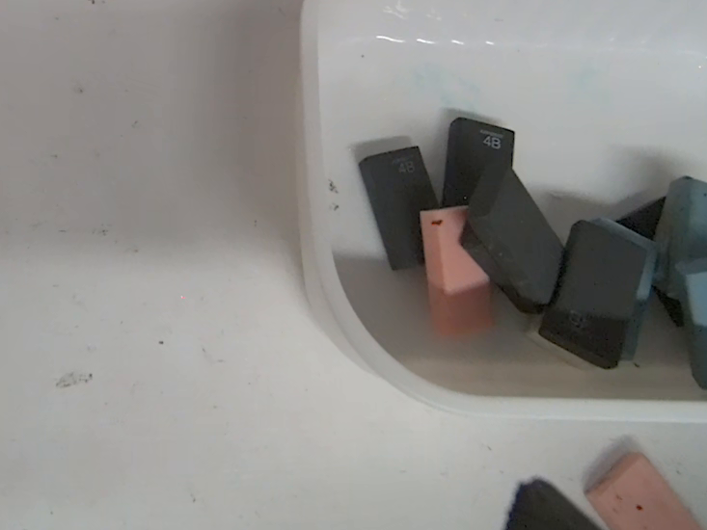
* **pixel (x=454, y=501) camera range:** 27.2 cm
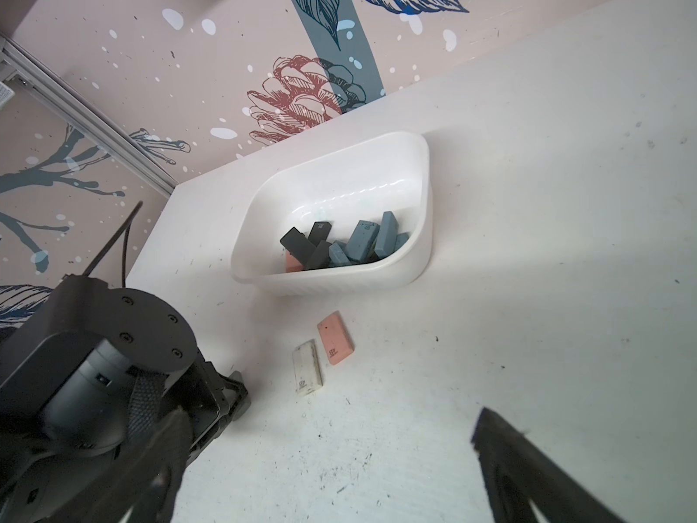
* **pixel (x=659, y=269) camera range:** 21.9 cm
